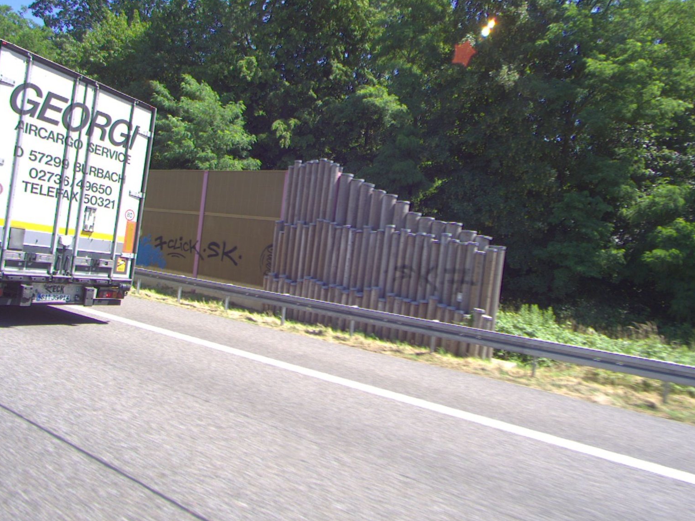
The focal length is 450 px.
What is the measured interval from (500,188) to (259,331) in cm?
1691

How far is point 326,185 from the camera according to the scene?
14514 mm

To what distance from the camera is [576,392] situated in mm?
7656

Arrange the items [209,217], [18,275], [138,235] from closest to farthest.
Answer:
1. [18,275]
2. [138,235]
3. [209,217]

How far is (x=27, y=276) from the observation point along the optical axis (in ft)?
19.0

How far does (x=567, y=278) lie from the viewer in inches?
887

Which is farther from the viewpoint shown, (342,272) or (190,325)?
(342,272)

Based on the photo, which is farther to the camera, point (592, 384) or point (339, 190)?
point (339, 190)

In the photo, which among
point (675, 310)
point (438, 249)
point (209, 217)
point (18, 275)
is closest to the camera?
point (18, 275)

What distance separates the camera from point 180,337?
7.73 m

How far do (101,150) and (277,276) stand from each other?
867 centimetres

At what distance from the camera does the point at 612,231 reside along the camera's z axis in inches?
949

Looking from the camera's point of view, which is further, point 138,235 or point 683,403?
point 683,403

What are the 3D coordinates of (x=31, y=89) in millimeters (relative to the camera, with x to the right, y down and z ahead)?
(-4015, -2093, 5637)

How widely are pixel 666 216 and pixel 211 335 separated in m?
22.4

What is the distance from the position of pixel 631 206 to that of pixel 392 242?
15.3 m

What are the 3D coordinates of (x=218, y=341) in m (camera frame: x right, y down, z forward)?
(-2.28, 1.37, 7.89)

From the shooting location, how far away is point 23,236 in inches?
224

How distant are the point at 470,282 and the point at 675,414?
5.52 metres

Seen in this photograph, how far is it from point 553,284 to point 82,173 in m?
21.4

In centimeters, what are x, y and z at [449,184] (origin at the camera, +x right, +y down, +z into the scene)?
(524, -376, 2375)

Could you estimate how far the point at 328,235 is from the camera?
1416 cm

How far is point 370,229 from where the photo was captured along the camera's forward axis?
531 inches
